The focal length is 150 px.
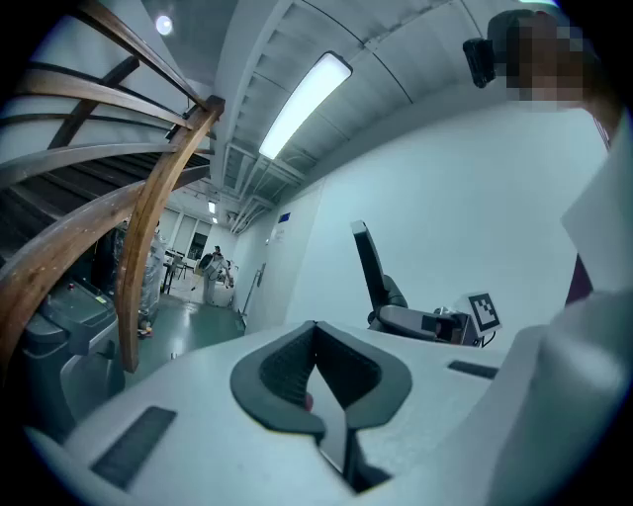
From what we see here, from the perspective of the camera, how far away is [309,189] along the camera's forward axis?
166.7cm

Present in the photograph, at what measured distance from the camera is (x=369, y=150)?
1045 millimetres

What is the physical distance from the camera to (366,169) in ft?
3.33

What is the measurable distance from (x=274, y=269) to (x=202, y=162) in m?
2.55

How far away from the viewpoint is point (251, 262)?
2.79 m

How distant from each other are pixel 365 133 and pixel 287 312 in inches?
70.54

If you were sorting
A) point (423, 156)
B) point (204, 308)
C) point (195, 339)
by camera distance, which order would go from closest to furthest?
point (423, 156), point (195, 339), point (204, 308)

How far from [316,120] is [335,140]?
1.037 feet

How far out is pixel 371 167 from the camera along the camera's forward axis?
3.205 feet

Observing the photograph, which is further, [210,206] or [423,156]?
[210,206]

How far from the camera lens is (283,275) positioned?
4.942 ft

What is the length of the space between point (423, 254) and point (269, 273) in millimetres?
1643

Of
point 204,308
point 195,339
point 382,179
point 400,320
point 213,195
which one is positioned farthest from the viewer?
point 213,195

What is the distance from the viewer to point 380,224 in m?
0.80

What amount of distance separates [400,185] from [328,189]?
0.71 metres

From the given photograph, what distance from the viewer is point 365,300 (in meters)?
0.73

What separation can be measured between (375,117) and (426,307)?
1.56 m

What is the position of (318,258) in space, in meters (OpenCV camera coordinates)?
(0.018, 0.052, 1.138)

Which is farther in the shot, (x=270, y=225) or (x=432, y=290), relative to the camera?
(x=270, y=225)

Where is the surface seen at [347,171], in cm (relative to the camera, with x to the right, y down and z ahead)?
(26.8, -69.7, 119.3)

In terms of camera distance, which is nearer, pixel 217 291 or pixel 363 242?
pixel 363 242

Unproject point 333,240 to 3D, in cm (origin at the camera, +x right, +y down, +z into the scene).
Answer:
(12.3, -8.0, 106.5)

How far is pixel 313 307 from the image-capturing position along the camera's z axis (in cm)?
101.7
